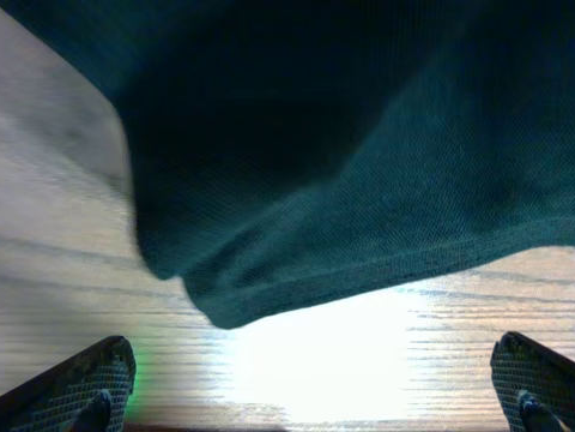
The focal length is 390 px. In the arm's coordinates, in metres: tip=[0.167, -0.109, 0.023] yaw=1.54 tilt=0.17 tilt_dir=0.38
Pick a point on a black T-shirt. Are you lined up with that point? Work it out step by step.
Black T-shirt: pixel (379, 143)
Going straight down, the gripper lands at: (305, 266)
Offset right in the image ≈ 0.019 m
Offset up in the image ≈ 0.040 m
Image right, in the arm's axes = (cos(yaw), sin(yaw)) = (cos(1.54), sin(1.54)) = (0.031, 1.000)
Image up, in the arm's axes = (-sin(yaw), cos(yaw)) = (-1.000, 0.031)
Move = offset right × image right + offset up × image up = 0.019 × (0.031, 1.000) + 0.040 × (-1.000, 0.031) = (-0.039, 0.020) m
Target = tip + move = (0.167, -0.109) + (-0.039, 0.020) = (0.128, -0.089) m
Distance to move = √((-0.039)² + 0.020²) = 0.044 m
Lined up (within 0.02 m)? 0.044 ≥ 0.02, so no
